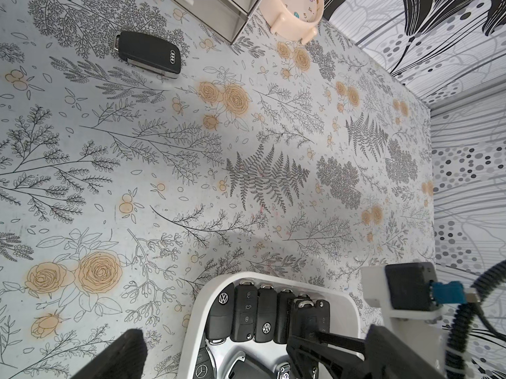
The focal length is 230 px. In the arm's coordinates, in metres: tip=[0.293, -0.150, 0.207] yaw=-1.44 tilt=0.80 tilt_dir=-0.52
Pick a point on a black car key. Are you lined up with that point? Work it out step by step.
Black car key: at (249, 378)
Where the gripper would land if lowered straight down: (159, 276)
Error right in the picture ~ 0.109 m
Error up in the picture ~ -0.121 m
Picture right, in the arm's axes = (cos(yaw), sin(yaw)) = (cos(-1.44), sin(-1.44)) = (0.130, -0.991)
Picture up, in the arm's axes = (-sin(yaw), cos(yaw)) = (0.991, 0.130)
Move = error right * picture right + error up * picture up = 0.109 * (0.130, -0.991) + (-0.121) * (0.991, 0.130) = (-0.106, -0.124) m
New position = tip + move = (0.293, -0.150) + (-0.106, -0.124) = (0.187, -0.274) m
Distance to move = sqrt((-0.106)**2 + (-0.124)**2) = 0.163 m
Lined up (within 0.02 m)? 0.163 >= 0.02, so no
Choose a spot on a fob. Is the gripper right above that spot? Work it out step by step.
Fob: at (267, 295)
Where the gripper would land if lowered straight down: (159, 276)
Error right in the picture ~ 0.137 m
Error up in the picture ~ -0.031 m
Picture right, in the arm's axes = (cos(yaw), sin(yaw)) = (cos(-1.44), sin(-1.44)) = (0.130, -0.991)
Picture up, in the arm's axes = (-sin(yaw), cos(yaw)) = (0.991, 0.130)
Move = error right * picture right + error up * picture up = 0.137 * (0.130, -0.991) + (-0.031) * (0.991, 0.130) = (-0.013, -0.140) m
New position = tip + move = (0.293, -0.150) + (-0.013, -0.140) = (0.280, -0.290) m
Distance to move = sqrt((-0.013)**2 + (-0.140)**2) = 0.141 m
Lined up (within 0.02 m)? 0.141 >= 0.02, so no
